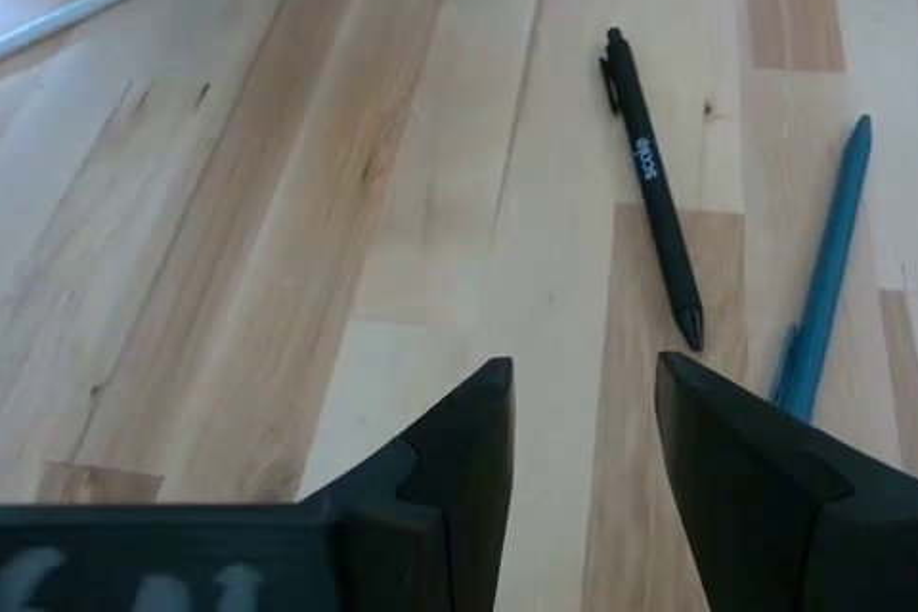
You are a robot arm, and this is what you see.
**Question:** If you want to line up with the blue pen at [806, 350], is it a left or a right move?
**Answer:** right

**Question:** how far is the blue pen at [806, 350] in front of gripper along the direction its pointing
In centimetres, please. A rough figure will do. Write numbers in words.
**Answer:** eight centimetres

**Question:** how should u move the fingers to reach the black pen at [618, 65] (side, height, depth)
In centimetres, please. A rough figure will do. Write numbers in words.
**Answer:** right: three centimetres, up: five centimetres and forward: seventeen centimetres

